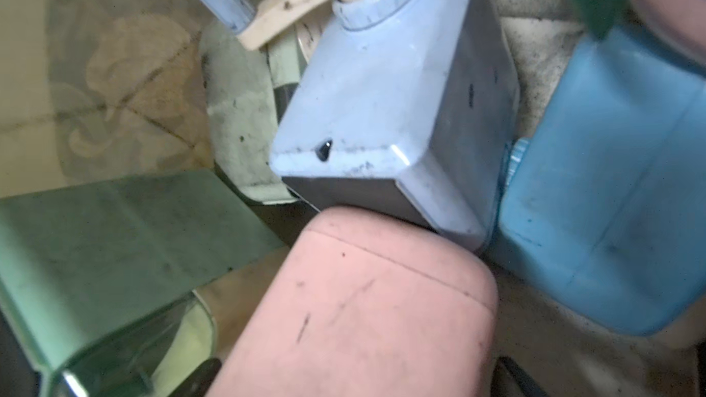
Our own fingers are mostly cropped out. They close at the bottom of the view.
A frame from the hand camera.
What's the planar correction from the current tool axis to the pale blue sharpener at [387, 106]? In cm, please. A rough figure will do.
Right: 1 centimeter; up: 7 centimeters
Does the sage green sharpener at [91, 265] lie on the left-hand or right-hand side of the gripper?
Left
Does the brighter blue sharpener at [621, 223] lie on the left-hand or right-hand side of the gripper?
Right
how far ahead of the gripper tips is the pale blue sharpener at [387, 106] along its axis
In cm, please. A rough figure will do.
2 centimeters
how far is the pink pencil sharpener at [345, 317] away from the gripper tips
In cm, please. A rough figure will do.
4 centimeters
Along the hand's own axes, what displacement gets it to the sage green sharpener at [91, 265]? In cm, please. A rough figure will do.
Left: 7 centimeters; up: 3 centimeters; forward: 1 centimeter
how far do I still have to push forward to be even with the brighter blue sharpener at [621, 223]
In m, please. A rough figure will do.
0.02 meters
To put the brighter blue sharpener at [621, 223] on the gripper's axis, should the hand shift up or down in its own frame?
Up
